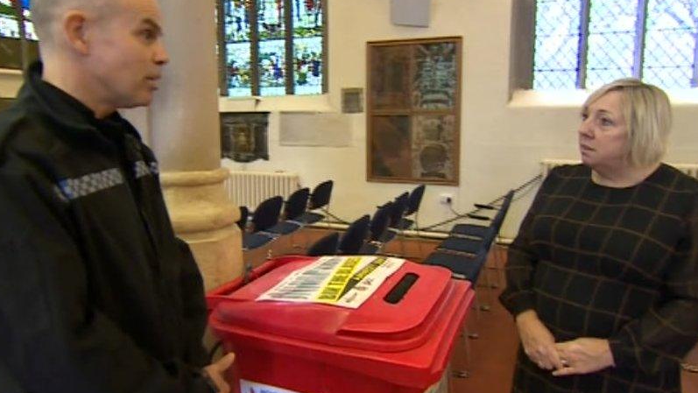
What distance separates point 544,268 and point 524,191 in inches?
176

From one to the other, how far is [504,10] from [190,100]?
4777 millimetres

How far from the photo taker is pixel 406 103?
595cm

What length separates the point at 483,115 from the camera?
5705 mm

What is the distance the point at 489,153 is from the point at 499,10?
1.58 metres

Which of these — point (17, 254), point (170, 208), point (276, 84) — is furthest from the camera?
point (276, 84)

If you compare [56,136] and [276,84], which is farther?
[276,84]

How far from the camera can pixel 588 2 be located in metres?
5.72

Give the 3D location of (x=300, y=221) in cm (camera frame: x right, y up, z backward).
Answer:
(-50, -26, -512)

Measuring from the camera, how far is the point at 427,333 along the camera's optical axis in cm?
108

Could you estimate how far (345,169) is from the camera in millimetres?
6395

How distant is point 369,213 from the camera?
629 cm

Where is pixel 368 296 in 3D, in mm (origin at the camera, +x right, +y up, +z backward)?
(44, -232, -1161)

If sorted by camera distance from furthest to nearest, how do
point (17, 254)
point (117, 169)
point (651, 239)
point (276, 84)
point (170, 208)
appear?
point (276, 84) > point (170, 208) > point (651, 239) > point (117, 169) > point (17, 254)

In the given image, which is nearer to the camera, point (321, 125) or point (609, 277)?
point (609, 277)

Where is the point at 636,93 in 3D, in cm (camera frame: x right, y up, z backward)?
(74, 27, -130)

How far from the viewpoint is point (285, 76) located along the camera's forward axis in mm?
7037

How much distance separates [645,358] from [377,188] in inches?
199

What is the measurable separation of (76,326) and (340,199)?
5762mm

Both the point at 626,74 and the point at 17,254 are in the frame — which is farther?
the point at 626,74

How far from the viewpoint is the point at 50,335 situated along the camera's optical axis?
702mm

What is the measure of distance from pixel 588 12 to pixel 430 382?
593 cm

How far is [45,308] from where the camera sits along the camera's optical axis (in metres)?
0.70
